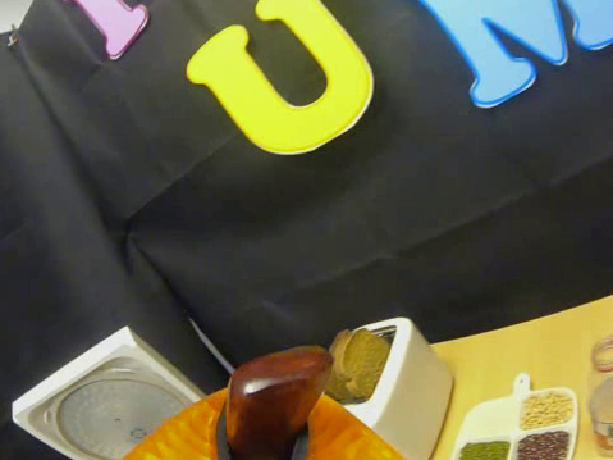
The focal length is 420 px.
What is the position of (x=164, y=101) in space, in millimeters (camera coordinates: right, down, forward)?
(-284, -296, 759)

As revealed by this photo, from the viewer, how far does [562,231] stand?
0.589 meters

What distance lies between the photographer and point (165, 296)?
95.5 cm

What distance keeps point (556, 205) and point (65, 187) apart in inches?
40.24

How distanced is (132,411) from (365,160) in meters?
0.568

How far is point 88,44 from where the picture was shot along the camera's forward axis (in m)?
0.732

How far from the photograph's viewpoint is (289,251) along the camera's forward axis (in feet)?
2.713

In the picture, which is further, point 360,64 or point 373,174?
point 373,174

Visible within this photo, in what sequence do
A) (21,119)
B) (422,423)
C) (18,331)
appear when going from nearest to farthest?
(422,423)
(21,119)
(18,331)

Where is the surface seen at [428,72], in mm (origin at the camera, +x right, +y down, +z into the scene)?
(196, -273, 576)

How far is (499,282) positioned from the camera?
2.255 ft

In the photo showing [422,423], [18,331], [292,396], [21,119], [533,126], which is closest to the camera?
[292,396]

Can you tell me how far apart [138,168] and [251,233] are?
0.989ft

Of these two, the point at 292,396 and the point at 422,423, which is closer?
the point at 292,396

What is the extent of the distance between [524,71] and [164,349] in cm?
103.5

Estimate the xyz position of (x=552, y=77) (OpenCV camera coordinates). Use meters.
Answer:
(0.375, -0.247, 0.491)

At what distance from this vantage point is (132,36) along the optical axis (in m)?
0.705

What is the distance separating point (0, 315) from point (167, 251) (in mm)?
591

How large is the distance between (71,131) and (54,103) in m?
0.097

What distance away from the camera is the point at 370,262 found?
2.525 feet

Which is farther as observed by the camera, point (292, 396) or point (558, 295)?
point (558, 295)

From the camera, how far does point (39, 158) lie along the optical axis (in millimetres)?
837

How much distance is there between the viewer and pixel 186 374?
994 millimetres
